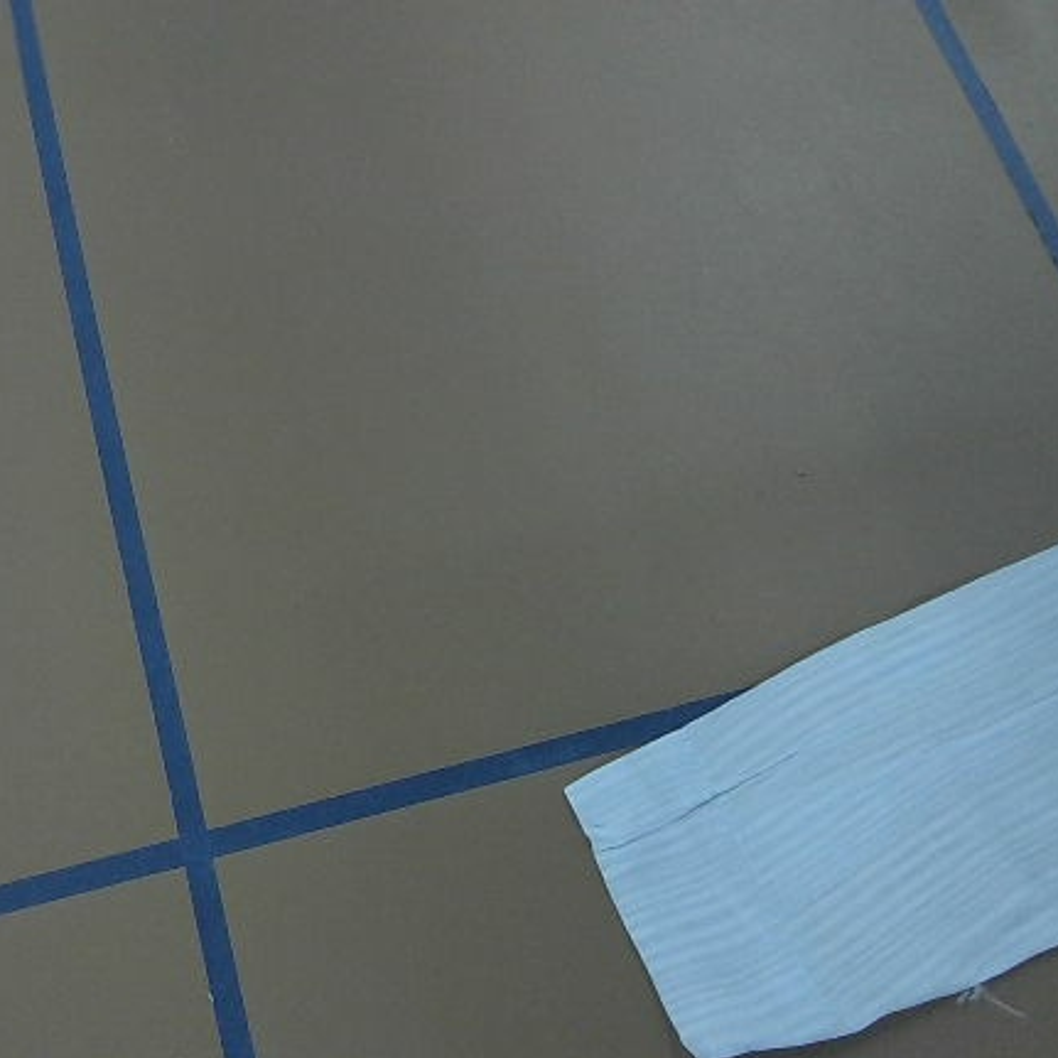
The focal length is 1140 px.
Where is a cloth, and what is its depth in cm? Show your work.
Position in the image: (914, 811)
Endpoints: (851, 636), (1000, 970)
Apparent size = √((1000 - 851)² + (970 - 636)²) = 366 px
Physical size ≈ 12.4 cm
Distance from the camera = focal length × physical size / apparent size = 1140 × 12.4 / 366 = 38.6 cm
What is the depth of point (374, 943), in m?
0.393
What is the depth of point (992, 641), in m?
0.424
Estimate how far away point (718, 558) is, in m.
0.436
